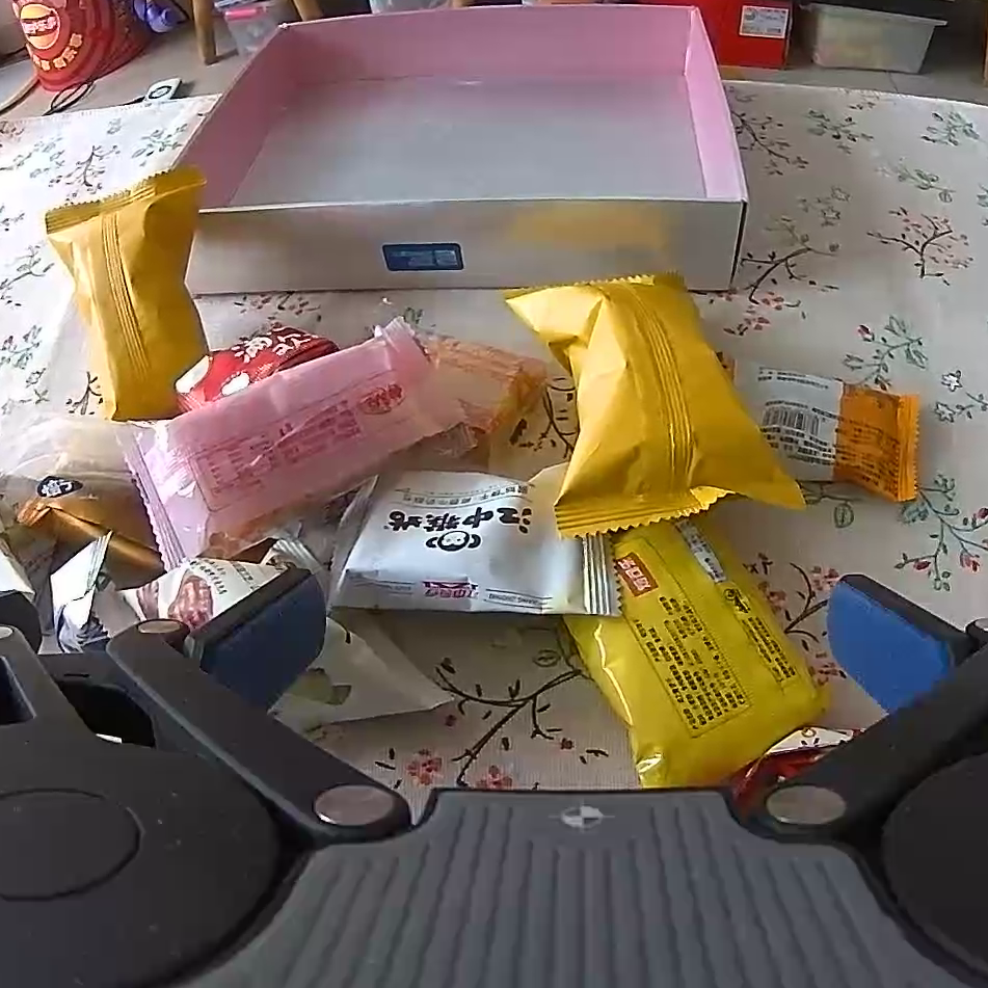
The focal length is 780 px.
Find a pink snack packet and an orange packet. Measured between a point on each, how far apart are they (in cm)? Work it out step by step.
Pink snack packet: pixel (238, 464), depth ≈ 20.0 cm
Orange packet: pixel (827, 427), depth ≈ 25.7 cm
Gap across the image ≈ 18.0 cm
Depth gap = 25.7 - 20.0 = 5.7 cm
Straight-line distance = sqrt(gap across the image^2 + depth gap^2) = sqrt(18.0^2 + 5.7^2) = 18.9 cm
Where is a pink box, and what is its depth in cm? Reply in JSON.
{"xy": [475, 145], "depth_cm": 38.4}
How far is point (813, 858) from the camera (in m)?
0.049
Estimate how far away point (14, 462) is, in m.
0.211
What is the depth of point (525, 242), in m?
0.293
